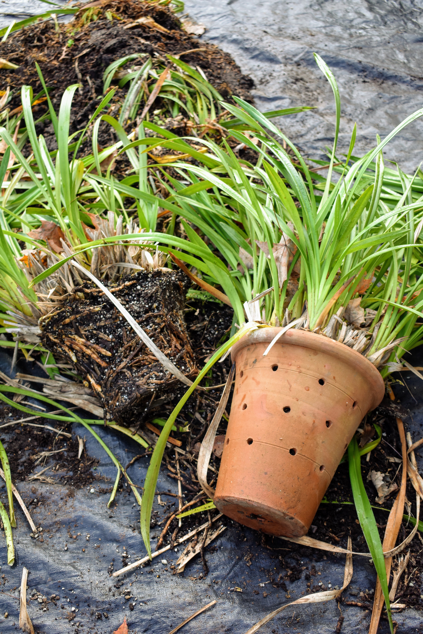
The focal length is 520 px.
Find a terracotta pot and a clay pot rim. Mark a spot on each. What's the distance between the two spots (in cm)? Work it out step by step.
Terracotta pot: pixel (290, 426), depth ≈ 49.8 cm
Clay pot rim: pixel (319, 347), depth ≈ 50.4 cm
Difference across the image ≈ 8.0 cm
Depth difference = 50.4 - 49.8 = 0.6 cm
Straight-line distance = √(difference across the image² + depth difference²) = √(8.0² + 0.6²) = 8.0 cm
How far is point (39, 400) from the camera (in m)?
0.687
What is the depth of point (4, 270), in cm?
63.5
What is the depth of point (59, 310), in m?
0.624
